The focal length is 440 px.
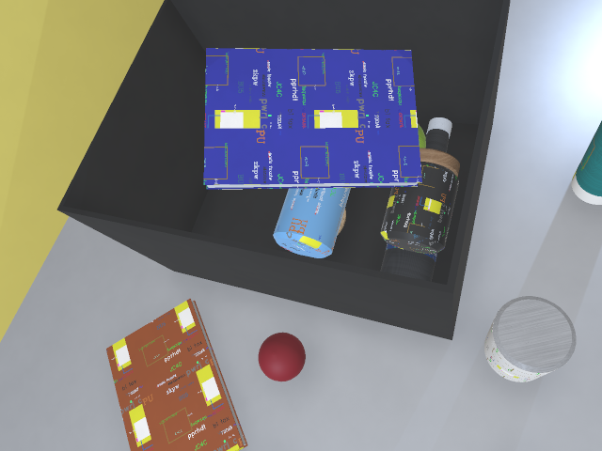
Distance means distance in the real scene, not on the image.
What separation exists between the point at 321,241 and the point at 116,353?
1.097 ft

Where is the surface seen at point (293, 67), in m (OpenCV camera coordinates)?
(-0.007, -0.161, 0.449)

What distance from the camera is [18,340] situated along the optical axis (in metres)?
0.697

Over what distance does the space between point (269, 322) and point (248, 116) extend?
27.8cm

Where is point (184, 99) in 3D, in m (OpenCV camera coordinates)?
(-0.159, -0.174, 0.611)

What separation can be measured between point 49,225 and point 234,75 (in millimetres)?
531

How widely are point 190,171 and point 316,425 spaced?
0.384 m

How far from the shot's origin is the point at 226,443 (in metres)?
0.527

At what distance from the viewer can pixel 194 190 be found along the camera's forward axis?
0.663 metres

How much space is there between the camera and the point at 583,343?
18.32 inches

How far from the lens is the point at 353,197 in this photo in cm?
61.3

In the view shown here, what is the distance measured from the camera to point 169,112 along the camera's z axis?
0.589 metres

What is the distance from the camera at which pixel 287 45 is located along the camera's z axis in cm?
56.9

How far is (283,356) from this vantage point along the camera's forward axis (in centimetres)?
50.4

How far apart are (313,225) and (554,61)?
0.415 meters

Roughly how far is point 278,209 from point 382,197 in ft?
0.493

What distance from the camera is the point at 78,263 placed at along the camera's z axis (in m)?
0.721

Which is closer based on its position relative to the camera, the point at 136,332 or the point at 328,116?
the point at 328,116

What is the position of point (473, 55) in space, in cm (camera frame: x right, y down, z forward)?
(19.4, -19.0, 48.9)
